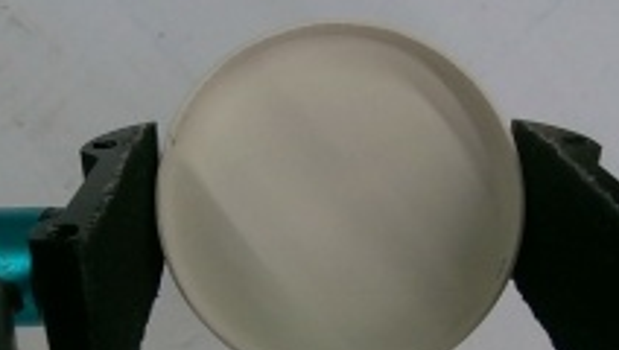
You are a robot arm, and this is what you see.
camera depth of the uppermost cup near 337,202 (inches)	3.7
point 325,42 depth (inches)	3.7
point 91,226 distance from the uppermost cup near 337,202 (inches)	1.4
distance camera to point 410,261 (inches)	3.7
